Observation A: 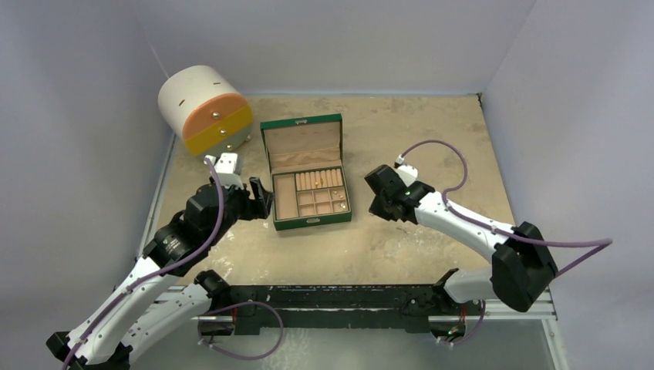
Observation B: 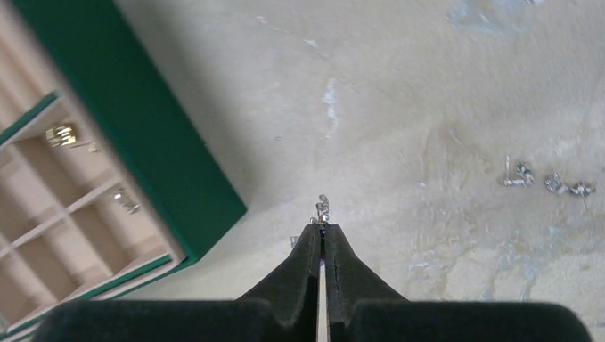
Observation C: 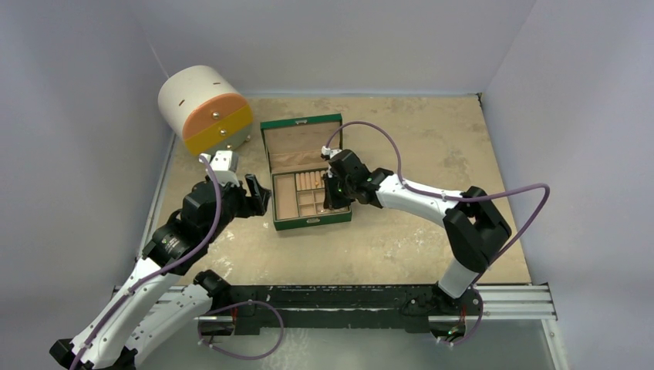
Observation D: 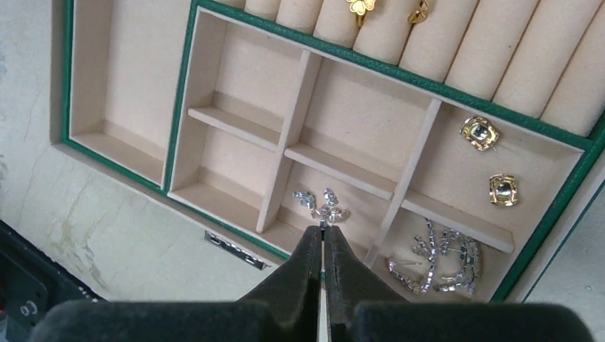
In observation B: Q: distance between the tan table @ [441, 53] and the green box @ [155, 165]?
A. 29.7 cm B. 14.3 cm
B
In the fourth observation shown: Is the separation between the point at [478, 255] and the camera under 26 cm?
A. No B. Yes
B
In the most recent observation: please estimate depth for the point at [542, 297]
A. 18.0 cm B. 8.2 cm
A
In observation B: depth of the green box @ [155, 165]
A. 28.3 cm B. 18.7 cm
B
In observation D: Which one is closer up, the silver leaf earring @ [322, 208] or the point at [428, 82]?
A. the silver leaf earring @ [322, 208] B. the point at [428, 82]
B
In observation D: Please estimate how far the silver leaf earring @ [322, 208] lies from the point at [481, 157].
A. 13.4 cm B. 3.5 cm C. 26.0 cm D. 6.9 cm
D
